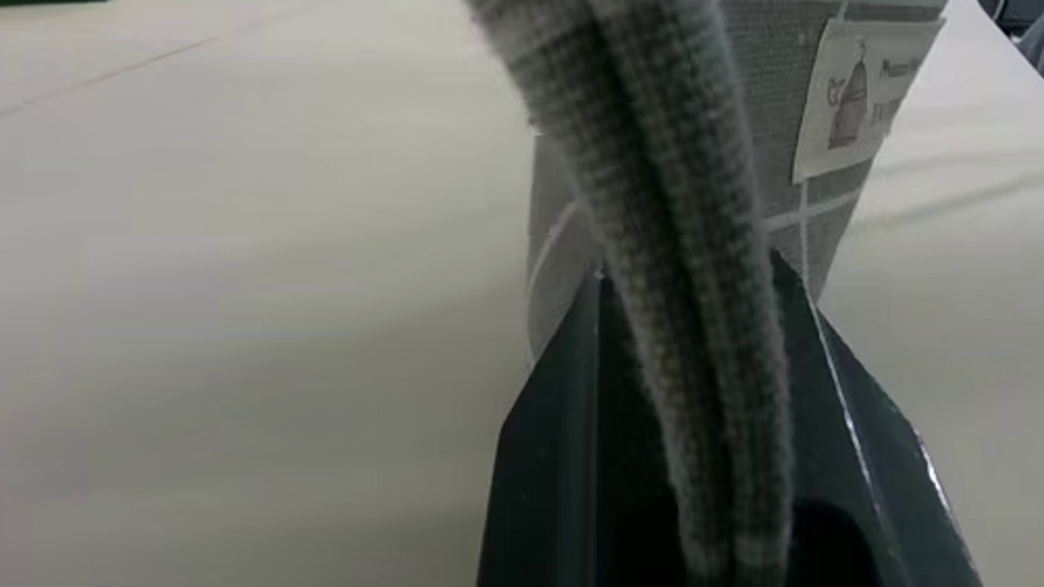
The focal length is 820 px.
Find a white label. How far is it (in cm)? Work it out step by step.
Position in the image: (866, 61)
Edge pixels: (806, 177), (886, 21)
Size in the image = sqrt((886 - 806)^2 + (177 - 21)^2) = 175 px
Real size ≈ 2.9 cm
Depth = focal length * real size / size in the image = 820 * 2.9 / 175 = 13.6 cm
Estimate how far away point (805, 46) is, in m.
0.12
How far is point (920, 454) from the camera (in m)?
0.07
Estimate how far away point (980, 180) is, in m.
0.31
